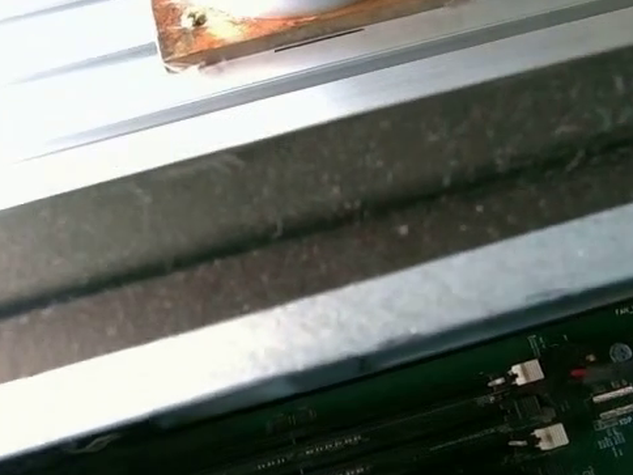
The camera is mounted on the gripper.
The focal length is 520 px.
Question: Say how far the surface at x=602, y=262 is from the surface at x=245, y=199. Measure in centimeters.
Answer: 2.7 cm

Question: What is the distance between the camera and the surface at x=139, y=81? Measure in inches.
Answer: 10.1 in

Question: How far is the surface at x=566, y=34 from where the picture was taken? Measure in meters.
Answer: 0.250 m

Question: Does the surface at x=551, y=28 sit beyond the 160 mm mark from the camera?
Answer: yes

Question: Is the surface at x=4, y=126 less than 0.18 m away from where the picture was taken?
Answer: no

